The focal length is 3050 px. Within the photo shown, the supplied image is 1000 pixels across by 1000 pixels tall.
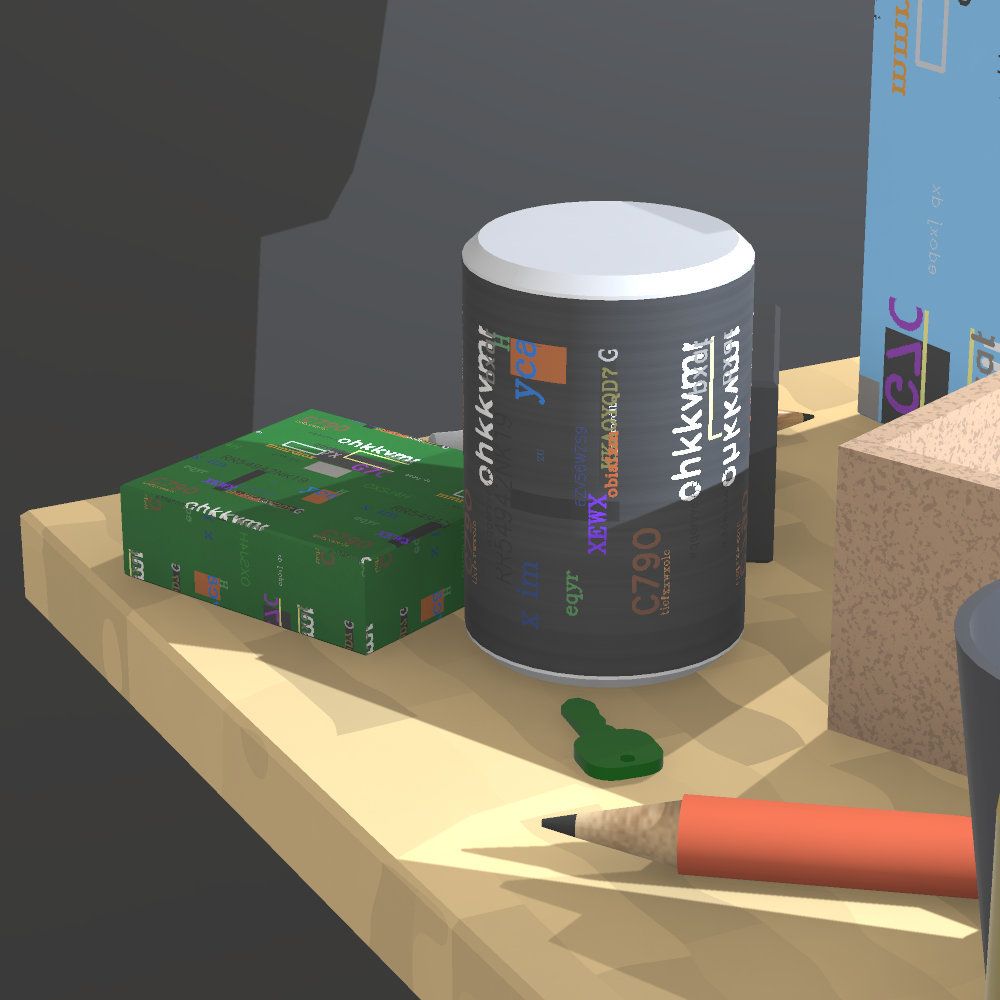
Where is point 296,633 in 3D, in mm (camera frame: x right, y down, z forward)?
(-54, 36, 812)

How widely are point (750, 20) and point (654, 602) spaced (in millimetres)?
563

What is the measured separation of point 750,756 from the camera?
0.743 m

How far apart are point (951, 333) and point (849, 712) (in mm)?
207

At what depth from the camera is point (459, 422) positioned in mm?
1276

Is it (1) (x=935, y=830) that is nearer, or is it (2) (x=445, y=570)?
(1) (x=935, y=830)

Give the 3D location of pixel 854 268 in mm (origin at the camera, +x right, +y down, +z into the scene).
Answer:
(157, -102, 1348)

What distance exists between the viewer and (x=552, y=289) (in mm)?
741

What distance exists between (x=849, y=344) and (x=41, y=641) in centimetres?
38.9

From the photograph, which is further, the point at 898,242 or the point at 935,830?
the point at 898,242

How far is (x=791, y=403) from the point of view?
0.980m

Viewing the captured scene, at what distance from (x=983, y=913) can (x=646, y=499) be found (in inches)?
7.01

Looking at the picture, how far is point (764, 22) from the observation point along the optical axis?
50.54 inches

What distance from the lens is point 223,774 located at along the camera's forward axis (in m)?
0.781

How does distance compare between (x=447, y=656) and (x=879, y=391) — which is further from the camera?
(x=879, y=391)

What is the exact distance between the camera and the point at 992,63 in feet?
2.899

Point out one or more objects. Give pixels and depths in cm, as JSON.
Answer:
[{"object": "box", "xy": [308, 529], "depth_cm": 80.8}, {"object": "key", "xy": [610, 745], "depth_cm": 74.1}]

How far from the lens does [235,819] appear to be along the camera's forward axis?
1288 mm
